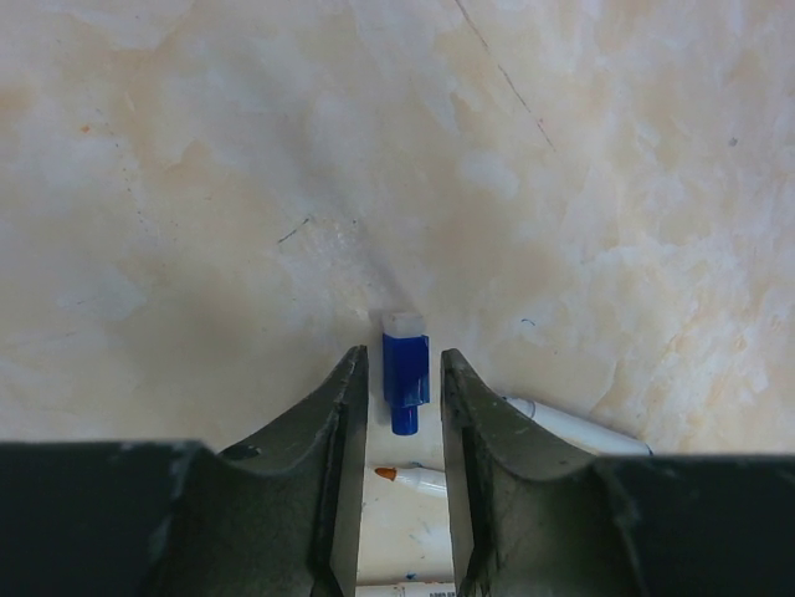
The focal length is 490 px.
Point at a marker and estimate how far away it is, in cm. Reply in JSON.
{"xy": [406, 361], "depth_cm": 15.6}
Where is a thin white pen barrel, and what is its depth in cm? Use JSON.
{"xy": [584, 434], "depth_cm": 19.5}
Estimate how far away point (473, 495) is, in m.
0.07
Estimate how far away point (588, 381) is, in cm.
20.2
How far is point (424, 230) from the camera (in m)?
0.17
